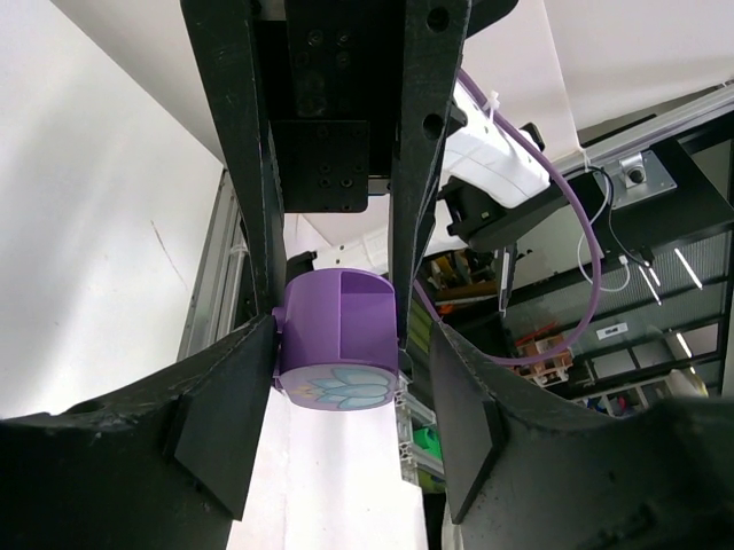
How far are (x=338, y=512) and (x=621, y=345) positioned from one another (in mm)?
4648

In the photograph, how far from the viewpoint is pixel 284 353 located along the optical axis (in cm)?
14.2

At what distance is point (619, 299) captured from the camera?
14.203ft

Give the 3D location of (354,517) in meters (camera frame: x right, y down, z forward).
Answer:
(-0.020, 0.387, 0.726)

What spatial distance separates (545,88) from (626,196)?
274 millimetres

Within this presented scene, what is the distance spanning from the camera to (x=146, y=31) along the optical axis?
635 mm

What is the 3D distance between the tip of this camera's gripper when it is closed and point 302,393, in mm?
29

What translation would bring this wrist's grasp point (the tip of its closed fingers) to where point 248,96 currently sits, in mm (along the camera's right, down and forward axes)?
(-35, -80, 5)

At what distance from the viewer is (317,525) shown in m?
0.639

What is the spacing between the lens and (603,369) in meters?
4.670

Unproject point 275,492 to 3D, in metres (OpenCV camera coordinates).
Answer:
(-0.120, 0.280, 0.589)

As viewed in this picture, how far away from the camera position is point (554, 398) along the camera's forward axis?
0.083 meters

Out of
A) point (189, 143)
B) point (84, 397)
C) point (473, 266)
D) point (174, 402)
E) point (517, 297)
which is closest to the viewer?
point (174, 402)

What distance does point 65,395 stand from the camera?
1.332 ft

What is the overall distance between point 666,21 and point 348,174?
731 mm

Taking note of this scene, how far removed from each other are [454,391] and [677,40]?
0.848 m

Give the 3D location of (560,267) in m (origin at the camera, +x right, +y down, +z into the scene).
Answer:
(1.959, -0.118, 4.551)

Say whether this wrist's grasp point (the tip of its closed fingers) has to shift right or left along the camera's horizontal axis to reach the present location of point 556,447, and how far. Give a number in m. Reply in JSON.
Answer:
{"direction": "right", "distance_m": 0.026}

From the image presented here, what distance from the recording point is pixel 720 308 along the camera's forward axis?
13.483ft

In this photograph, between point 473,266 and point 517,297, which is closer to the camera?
point 517,297

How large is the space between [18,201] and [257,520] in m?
0.437

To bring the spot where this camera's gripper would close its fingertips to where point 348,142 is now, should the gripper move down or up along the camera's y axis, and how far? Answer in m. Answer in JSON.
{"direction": "up", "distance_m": 0.075}

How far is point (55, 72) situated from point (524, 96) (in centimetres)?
66.8

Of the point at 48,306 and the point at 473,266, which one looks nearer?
the point at 48,306

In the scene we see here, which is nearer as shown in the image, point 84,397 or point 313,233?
point 84,397

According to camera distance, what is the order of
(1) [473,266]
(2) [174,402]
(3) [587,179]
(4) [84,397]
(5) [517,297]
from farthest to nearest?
(1) [473,266] → (5) [517,297] → (3) [587,179] → (4) [84,397] → (2) [174,402]

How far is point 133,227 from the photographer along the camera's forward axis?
550 millimetres
